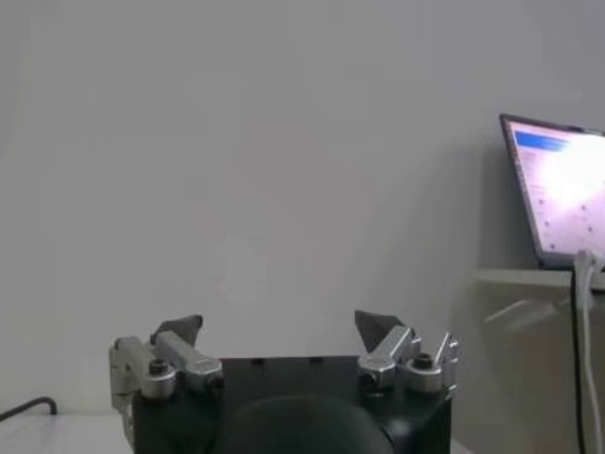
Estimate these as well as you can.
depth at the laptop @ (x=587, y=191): 645 millimeters.
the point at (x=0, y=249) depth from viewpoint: 475 millimeters.
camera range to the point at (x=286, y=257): 579 millimeters.
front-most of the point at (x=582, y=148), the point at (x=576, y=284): The point at (x=576, y=284).
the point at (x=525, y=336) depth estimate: 661 millimeters.
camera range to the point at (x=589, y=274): 441 millimeters.
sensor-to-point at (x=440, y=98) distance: 665 millimeters.
